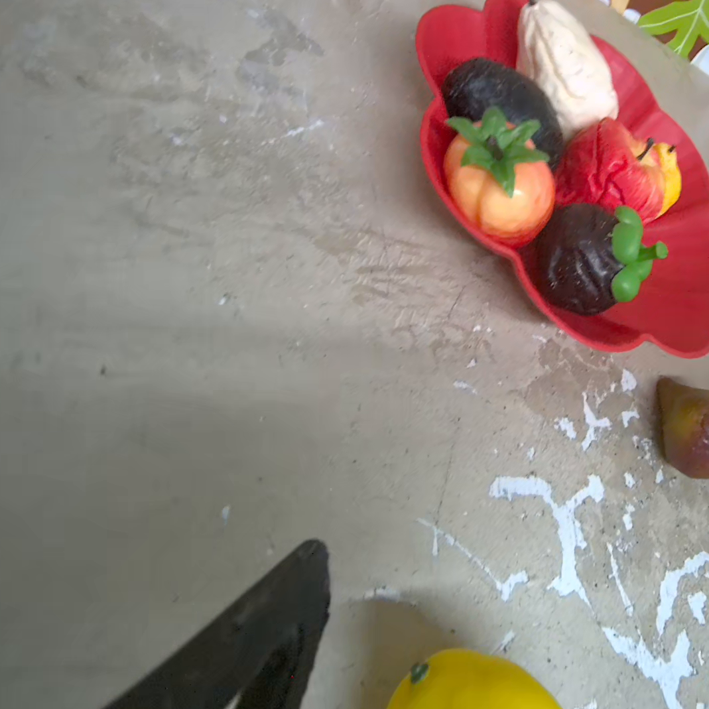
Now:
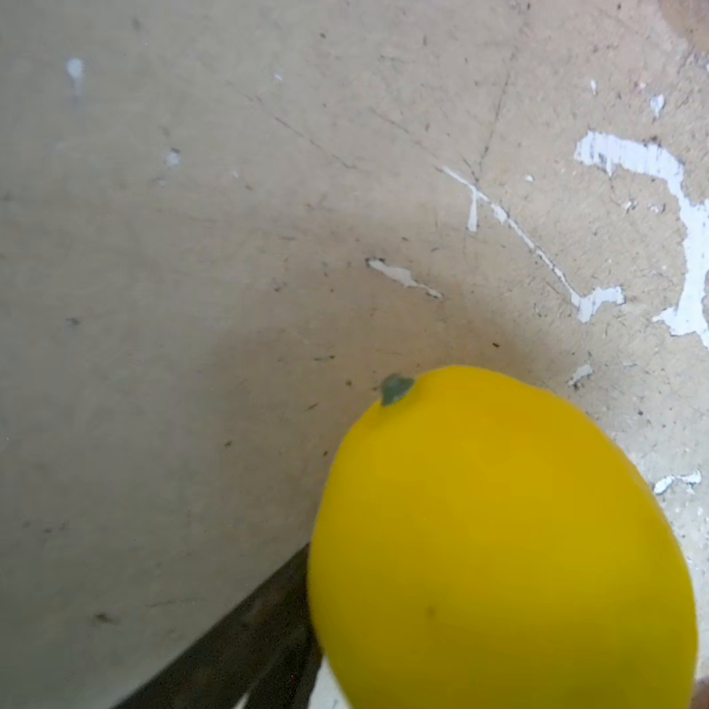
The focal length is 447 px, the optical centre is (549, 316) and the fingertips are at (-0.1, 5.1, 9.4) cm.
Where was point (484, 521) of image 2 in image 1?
out of view
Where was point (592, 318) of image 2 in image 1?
[510, 597]
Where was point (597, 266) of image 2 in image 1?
[509, 560]
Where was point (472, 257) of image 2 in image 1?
[436, 572]
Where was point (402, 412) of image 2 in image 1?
[428, 684]
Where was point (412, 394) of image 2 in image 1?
[430, 673]
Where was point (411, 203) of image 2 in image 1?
[399, 545]
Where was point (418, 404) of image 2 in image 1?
[434, 679]
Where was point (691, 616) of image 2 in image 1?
out of view
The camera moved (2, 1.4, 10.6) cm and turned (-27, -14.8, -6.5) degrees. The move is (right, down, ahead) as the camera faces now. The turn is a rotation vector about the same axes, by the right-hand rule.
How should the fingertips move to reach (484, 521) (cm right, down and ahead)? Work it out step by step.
In image 1: out of view, so can't triangulate
Estimated depth ≈ 6.6 cm
Right of the camera = (x - centre x) · depth / focal length = (484 - 549) · 6.6 / 447 = -1.0 cm
Down from the camera = (y - centre y) · depth / focal length = (521 - 316) · 6.6 / 447 = 3.0 cm
From the fingertips = (right, down, depth) - fingertips = (-1.0, 3.0, 6.6) - (-0.1, 5.1, 9.4) = (-0.9, -2.1, -2.8) cm
Is that point where the fingertips would close? no
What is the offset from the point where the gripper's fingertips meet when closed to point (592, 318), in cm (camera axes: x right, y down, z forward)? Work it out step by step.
In image 1: (510, 597)
Lens distortion: small, but non-square pixels can throw off triangulation
Estimated depth ≈ 12.8 cm
Right of the camera = (x - centre x) · depth / focal length = (592 - 549) · 12.8 / 447 = 1.2 cm
Down from the camera = (y - centre y) · depth / focal length = (318 - 316) · 12.8 / 447 = 0.1 cm
From the fingertips = (right, down, depth) - fingertips = (1.2, 0.1, 12.8) - (-0.1, 5.1, 9.4) = (1.3, -5.0, 3.4) cm
Is that point where the fingertips would close? no
